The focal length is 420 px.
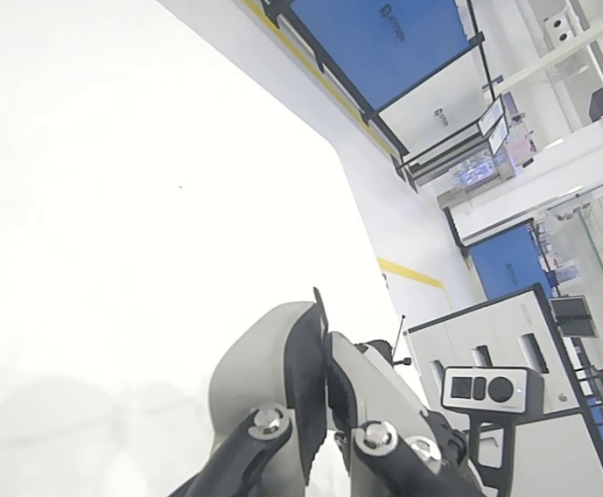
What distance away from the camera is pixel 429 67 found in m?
3.07

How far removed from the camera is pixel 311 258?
511 mm

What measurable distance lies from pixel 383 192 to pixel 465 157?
1.20 m

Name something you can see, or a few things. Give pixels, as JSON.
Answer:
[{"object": "tie", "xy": [318, 301]}]

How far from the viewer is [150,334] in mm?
267

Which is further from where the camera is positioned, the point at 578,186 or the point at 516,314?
the point at 578,186

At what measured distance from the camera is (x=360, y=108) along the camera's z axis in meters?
3.23

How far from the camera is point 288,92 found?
7.508 ft

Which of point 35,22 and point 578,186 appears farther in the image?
point 578,186

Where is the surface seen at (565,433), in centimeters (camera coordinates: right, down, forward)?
(60.1, 41.3, 80.4)

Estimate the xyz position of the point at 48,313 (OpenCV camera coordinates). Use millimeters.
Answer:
(-139, 37, 221)

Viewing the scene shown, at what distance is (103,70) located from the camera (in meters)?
0.35

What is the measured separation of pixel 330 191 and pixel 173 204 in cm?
35.1

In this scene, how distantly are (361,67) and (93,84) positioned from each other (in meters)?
2.82

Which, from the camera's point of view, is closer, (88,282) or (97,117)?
(88,282)

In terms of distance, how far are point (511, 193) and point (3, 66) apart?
392.3 cm

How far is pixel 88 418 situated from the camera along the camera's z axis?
20.9cm

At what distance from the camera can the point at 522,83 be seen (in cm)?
435.3
